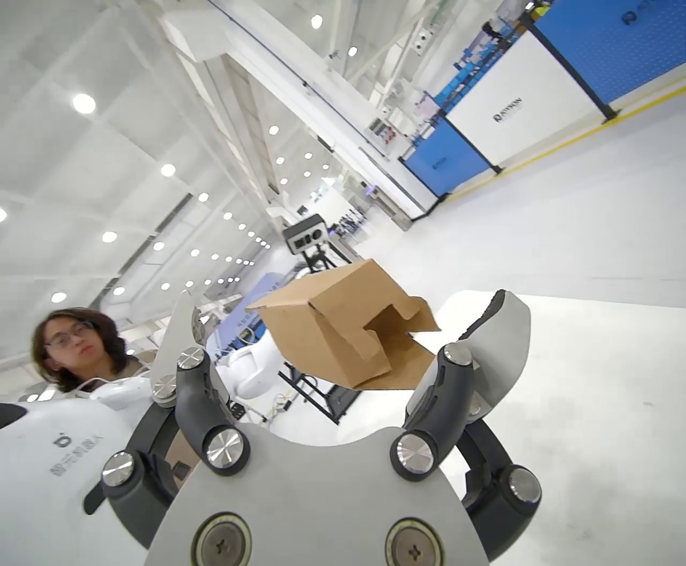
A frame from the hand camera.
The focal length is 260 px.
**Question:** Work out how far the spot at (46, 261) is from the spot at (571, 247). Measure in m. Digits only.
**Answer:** 4.92

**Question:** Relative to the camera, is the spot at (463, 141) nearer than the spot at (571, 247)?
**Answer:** no

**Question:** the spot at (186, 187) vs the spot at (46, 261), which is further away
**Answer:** spot at (186, 187)

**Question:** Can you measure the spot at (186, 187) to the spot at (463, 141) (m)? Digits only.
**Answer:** 3.95

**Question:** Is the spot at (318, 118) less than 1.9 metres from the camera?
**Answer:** no

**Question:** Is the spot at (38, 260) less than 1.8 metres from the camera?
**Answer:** no

